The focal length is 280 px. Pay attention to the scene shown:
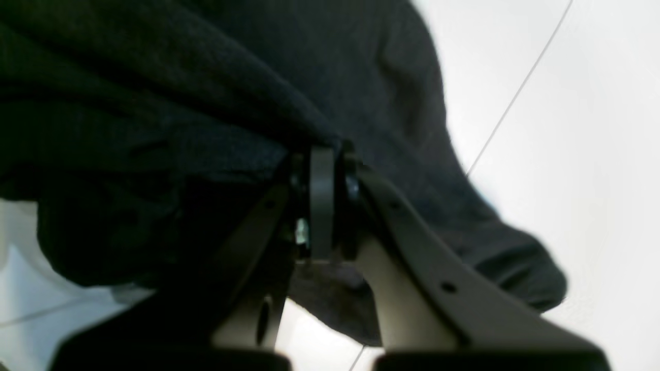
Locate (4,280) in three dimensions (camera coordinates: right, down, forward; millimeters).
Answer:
(-194, 56, 164)

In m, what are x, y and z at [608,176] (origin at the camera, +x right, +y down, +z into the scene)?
(0.217, -0.007, 0.218)

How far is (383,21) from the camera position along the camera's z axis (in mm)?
159

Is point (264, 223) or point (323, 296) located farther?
point (323, 296)

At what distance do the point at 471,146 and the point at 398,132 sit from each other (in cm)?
6.8

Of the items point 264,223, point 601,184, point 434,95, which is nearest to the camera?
point 264,223

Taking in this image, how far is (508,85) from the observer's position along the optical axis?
199 millimetres

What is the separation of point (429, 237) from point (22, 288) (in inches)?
9.23

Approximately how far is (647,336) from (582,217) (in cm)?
13.5

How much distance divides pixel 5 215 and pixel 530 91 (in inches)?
13.62

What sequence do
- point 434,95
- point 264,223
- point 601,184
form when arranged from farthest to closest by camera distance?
point 601,184 > point 434,95 > point 264,223

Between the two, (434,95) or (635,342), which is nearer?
(434,95)

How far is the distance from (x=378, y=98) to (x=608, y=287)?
0.25 m

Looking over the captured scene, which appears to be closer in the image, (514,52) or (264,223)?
(264,223)

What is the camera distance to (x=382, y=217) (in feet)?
0.26

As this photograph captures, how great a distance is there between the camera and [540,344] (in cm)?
4.5

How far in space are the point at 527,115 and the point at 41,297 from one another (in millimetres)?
340

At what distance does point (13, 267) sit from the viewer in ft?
0.54

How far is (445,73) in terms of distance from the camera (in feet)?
0.63

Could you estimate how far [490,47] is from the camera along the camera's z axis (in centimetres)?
19.4

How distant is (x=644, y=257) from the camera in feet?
0.76

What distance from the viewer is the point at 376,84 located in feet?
0.53

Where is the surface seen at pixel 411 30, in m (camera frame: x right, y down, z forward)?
(0.046, -0.090, 0.163)
